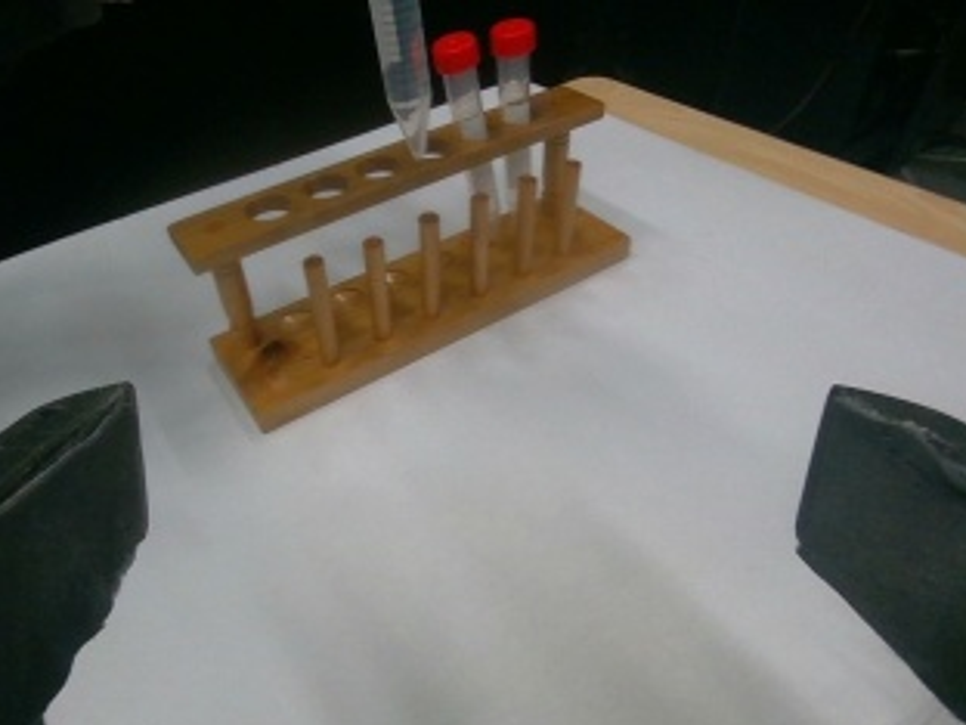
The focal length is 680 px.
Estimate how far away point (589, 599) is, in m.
0.250
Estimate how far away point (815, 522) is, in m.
0.084
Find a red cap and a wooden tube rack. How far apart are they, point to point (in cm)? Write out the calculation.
Red cap: pixel (515, 38), depth ~ 32.5 cm
Wooden tube rack: pixel (304, 351), depth ~ 34.3 cm
Offset across the image ~ 18.4 cm
Depth offset = 34.3 - 32.5 = 1.8 cm
Straight-line distance = sqrt(offset across the image**2 + depth offset**2) = sqrt(18.4**2 + 1.8**2) = 18.5 cm
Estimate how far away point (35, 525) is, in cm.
6.4
